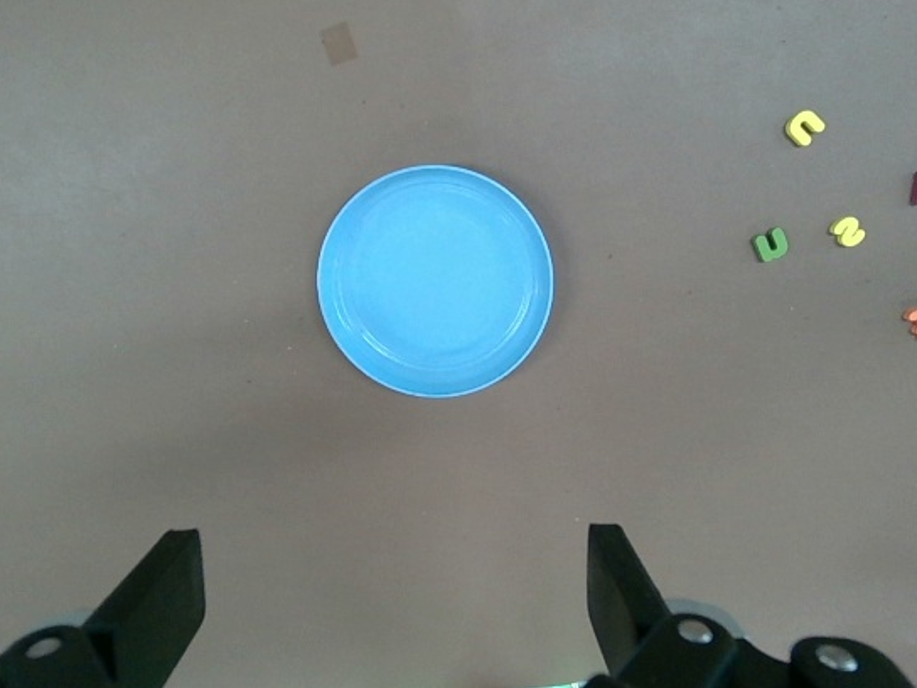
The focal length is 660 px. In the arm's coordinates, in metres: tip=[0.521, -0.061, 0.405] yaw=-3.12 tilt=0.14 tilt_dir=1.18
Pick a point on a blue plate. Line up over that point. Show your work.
Blue plate: pixel (437, 272)
Going straight down, the gripper lands at: (455, 264)
Error right in the image ≈ -0.015 m
Error up in the image ≈ -0.007 m
Image right, in the arm's axes = (cos(yaw), sin(yaw)) = (cos(-3.12), sin(-3.12)) = (-1.000, -0.022)
Image up, in the arm's axes = (-sin(yaw), cos(yaw)) = (0.022, -1.000)
Move = error right × image right + error up × image up = -0.015 × (-1.000, -0.022) + (-0.007) × (0.022, -1.000) = (0.015, 0.007) m
Target = tip + move = (0.521, -0.061) + (0.015, 0.007) = (0.536, -0.054) m
Distance to move = √(0.015² + 0.007²) = 0.017 m
Lined up already (within 0.02 m)? 0.017 < 0.02, so yes
